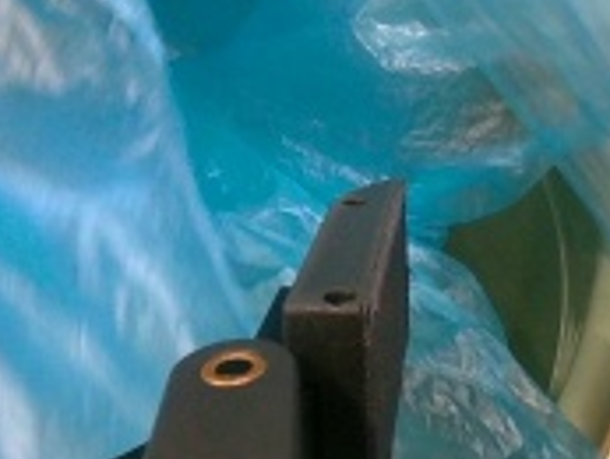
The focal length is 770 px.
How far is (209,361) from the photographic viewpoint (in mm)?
70

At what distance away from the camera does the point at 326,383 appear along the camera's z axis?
0.073 m

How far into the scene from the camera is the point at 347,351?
71mm

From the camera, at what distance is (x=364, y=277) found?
0.255 ft
